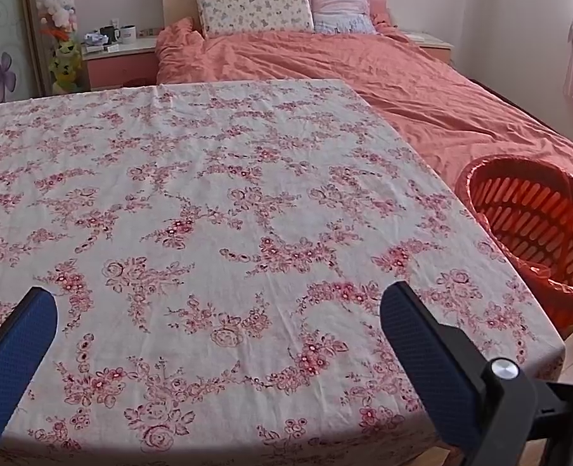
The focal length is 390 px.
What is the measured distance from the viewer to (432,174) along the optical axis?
436mm

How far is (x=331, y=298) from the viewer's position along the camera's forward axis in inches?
11.33

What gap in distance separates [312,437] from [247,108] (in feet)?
1.50

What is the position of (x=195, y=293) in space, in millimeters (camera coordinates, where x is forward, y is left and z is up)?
(279, 65, -45)

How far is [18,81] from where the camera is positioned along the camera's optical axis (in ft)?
5.65

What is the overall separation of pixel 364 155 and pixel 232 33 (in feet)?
6.00

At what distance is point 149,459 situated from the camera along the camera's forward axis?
0.615ft

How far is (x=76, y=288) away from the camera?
26.5cm

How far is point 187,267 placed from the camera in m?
0.30

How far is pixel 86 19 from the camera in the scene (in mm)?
1930

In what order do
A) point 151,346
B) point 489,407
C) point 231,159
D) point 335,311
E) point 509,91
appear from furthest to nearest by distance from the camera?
point 509,91, point 231,159, point 335,311, point 151,346, point 489,407

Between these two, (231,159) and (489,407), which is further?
(231,159)

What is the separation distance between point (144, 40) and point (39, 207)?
206.6 centimetres

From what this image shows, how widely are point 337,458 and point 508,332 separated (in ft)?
0.52

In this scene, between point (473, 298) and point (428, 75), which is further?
point (428, 75)

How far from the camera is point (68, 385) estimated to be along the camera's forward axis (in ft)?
0.67

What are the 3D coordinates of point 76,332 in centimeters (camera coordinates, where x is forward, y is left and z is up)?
(23.7, 14.1, -7.4)

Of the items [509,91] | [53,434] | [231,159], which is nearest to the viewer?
[53,434]

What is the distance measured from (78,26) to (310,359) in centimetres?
252.5

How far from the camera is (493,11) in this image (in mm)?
2553

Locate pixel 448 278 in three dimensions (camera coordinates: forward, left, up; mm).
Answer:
(309, -137, -41)

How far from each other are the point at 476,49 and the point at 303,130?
10.535 ft

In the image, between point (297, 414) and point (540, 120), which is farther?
point (540, 120)
